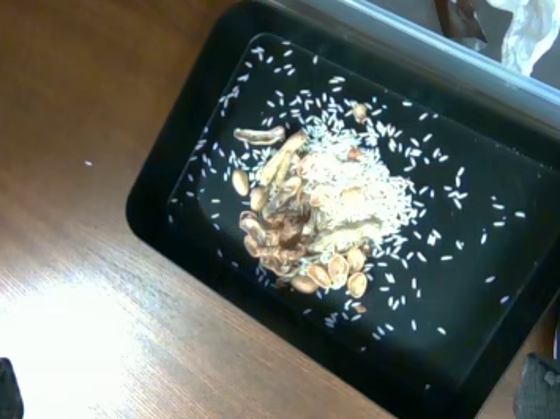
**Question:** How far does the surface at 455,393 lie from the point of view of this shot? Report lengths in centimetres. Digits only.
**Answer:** 33.5

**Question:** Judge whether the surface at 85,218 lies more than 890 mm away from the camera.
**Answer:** No

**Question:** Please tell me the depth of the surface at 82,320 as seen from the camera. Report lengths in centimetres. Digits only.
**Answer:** 43.9

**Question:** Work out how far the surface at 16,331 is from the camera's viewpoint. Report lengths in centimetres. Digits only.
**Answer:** 46.3

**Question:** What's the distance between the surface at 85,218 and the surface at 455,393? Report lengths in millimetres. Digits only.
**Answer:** 320

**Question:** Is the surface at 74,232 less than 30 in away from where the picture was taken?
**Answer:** Yes

